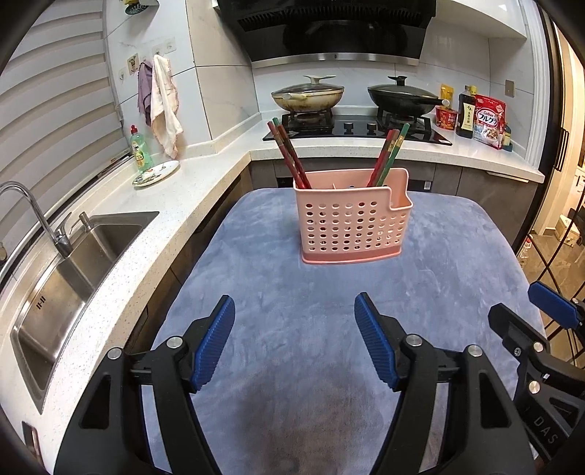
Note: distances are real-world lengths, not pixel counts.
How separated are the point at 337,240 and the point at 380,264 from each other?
0.308ft

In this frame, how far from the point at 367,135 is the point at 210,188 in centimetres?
58.8

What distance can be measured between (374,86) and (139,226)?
1.02m

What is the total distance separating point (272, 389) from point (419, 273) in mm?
300

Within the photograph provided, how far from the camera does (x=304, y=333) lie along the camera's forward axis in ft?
0.96

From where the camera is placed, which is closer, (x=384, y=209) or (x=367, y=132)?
(x=384, y=209)

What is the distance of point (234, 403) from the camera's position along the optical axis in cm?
22.1

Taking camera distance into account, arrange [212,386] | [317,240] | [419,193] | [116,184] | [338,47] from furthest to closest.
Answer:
1. [338,47]
2. [116,184]
3. [419,193]
4. [317,240]
5. [212,386]

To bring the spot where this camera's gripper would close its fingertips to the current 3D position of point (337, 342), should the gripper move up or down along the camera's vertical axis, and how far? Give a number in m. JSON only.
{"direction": "down", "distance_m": 0.109}

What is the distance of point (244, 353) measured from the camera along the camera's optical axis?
277 millimetres

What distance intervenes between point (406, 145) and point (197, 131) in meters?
0.77

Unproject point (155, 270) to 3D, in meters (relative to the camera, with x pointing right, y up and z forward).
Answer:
(-0.255, -0.063, 0.357)

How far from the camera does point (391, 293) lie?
1.068 ft

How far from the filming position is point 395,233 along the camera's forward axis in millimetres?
352

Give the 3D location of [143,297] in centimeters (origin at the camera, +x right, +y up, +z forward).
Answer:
(-26.4, -10.8, 32.3)

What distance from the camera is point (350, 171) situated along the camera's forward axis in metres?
0.34

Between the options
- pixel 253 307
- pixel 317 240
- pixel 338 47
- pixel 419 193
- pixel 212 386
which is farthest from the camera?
pixel 338 47

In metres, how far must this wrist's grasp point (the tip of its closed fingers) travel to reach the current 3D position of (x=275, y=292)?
0.23

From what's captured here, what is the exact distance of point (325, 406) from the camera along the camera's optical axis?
21.2cm

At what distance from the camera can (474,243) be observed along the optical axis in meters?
0.38

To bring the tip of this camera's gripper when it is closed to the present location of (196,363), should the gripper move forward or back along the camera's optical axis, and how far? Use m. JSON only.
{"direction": "back", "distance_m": 0.065}

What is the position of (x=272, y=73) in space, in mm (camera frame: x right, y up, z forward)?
(-119, 920, 1020)

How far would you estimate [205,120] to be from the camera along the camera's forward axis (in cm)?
70.2

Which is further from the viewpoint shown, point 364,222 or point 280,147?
point 364,222

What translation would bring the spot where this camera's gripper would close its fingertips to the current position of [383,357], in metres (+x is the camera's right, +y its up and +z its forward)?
(0.034, -0.011, -0.059)

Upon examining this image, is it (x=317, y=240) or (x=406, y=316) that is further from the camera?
(x=317, y=240)

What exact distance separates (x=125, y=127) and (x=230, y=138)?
528 millimetres
